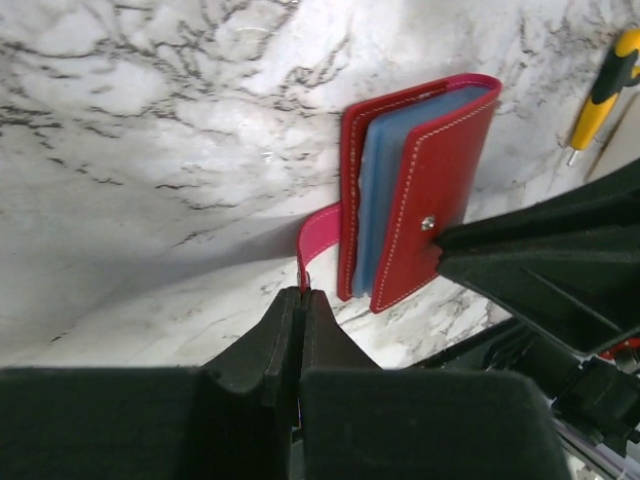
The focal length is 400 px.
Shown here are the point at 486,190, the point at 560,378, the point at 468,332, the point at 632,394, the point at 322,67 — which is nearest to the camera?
the point at 322,67

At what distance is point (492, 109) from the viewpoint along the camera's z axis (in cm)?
16.8

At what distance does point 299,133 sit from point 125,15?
6.4 cm

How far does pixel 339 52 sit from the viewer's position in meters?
0.139

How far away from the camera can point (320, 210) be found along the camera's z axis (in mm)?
172

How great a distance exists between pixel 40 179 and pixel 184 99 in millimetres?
43

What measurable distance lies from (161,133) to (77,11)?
0.111ft

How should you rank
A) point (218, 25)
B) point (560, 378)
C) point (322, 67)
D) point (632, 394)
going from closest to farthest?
1. point (218, 25)
2. point (322, 67)
3. point (632, 394)
4. point (560, 378)

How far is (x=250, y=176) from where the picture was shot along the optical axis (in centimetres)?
14.2

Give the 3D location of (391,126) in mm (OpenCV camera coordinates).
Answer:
(27, -42, 151)

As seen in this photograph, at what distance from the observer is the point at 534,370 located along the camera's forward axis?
1.593 feet

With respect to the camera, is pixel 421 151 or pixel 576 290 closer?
pixel 421 151

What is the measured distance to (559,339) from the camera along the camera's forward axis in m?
0.183

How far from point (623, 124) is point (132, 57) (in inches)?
14.96

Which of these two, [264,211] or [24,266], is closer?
[24,266]

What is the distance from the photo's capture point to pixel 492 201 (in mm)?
268

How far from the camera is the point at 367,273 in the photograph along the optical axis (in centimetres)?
19.6

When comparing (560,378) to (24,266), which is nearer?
(24,266)

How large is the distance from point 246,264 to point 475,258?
0.327 ft

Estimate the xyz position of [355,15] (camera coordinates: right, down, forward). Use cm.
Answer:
(1.2, -7.5, 13.6)

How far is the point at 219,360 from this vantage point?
0.269ft

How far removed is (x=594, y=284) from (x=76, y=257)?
198 mm

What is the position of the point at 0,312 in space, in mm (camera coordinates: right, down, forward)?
(-91, 21, 114)
